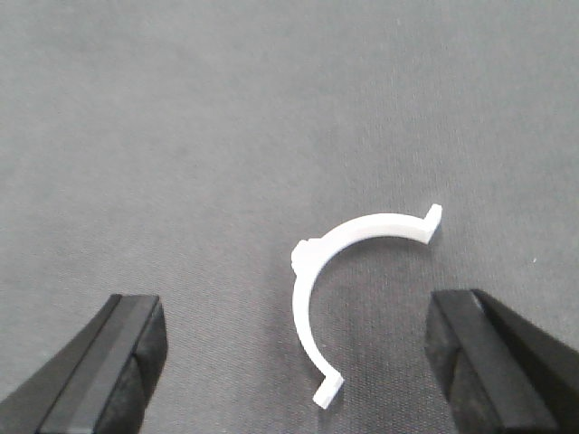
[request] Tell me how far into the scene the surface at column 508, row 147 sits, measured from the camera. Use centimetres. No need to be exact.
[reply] 35 centimetres
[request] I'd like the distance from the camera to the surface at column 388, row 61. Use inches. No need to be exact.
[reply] 17 inches
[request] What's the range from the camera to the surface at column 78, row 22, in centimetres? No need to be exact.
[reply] 61 centimetres
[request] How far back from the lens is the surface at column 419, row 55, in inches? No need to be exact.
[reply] 17 inches
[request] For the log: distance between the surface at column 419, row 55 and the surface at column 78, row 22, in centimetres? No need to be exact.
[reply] 46 centimetres
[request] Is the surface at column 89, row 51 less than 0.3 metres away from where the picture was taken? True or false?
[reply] false
